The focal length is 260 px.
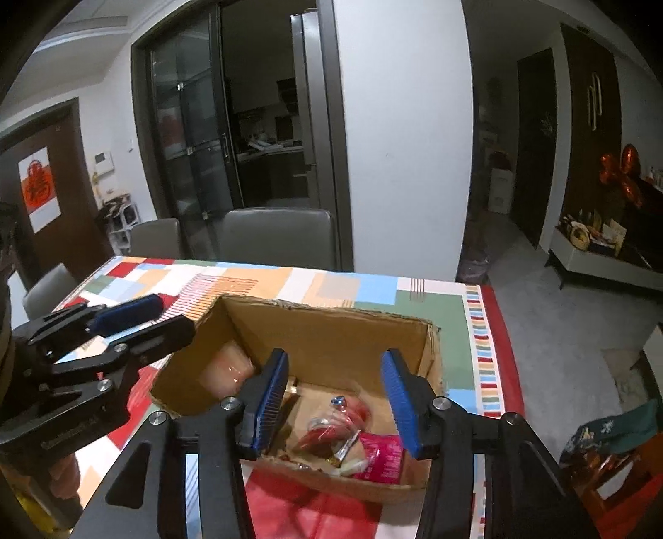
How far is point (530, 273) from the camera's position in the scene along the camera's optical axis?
5.585 ft

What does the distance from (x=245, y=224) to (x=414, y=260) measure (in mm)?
972

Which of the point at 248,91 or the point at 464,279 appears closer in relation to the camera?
the point at 464,279

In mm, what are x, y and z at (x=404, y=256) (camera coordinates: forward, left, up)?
(1368, -381, 157)

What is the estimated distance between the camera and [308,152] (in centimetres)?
141.0

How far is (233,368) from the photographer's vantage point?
293 mm

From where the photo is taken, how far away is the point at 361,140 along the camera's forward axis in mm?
1058

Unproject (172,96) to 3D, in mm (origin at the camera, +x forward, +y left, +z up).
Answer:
(1142, 1149, 1330)

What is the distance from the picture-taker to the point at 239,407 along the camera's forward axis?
75 mm

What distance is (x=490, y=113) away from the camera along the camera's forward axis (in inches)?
93.23

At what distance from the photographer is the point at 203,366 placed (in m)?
0.245

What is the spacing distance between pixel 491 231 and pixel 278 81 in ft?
10.806

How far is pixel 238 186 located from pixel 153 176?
2.748 ft

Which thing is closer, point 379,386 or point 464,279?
point 379,386

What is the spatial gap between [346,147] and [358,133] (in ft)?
0.302

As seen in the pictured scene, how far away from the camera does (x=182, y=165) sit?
147.6cm

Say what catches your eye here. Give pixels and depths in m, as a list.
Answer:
- open cardboard box (332,331): 0.257 m
- snacks (352,435): 0.257 m

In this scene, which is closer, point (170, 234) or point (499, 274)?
point (170, 234)
